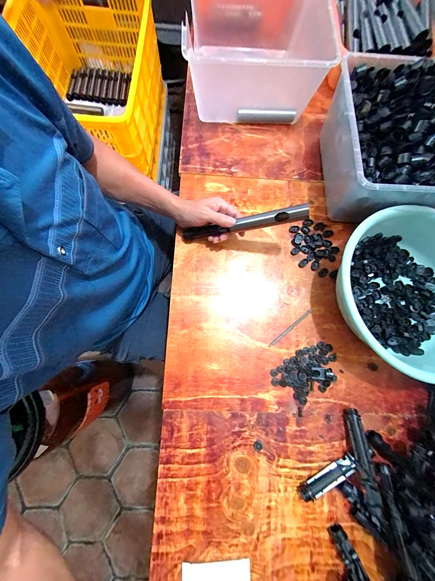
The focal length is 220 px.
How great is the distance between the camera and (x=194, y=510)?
0.36 m

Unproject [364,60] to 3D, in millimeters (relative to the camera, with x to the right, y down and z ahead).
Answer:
(279, -436, 412)

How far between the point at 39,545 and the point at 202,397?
0.27 metres

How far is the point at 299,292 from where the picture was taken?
0.45m

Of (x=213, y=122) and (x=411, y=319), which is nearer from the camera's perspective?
(x=411, y=319)

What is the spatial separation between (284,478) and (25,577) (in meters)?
0.36

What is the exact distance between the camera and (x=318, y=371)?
0.41 m

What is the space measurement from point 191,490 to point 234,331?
277 millimetres

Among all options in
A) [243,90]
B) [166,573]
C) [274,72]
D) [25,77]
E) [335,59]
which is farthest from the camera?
[243,90]

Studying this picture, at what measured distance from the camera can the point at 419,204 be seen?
39.2 cm

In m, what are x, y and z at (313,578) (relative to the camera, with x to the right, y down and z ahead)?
(0.155, 0.466, 0.353)

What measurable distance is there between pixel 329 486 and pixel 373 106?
68.7 centimetres

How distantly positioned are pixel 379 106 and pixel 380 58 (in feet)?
0.27

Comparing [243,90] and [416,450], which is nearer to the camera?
[416,450]

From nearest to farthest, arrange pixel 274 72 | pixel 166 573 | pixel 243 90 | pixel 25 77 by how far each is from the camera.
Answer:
pixel 25 77
pixel 166 573
pixel 274 72
pixel 243 90

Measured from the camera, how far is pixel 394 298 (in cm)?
44.9

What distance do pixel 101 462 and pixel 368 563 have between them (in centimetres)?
95.7

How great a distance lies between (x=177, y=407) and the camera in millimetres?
400

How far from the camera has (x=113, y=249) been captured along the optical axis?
34.6cm

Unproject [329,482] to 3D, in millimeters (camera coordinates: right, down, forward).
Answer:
(190, 326, 370)

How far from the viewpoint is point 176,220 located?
0.44 m

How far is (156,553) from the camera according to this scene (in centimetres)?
35.1
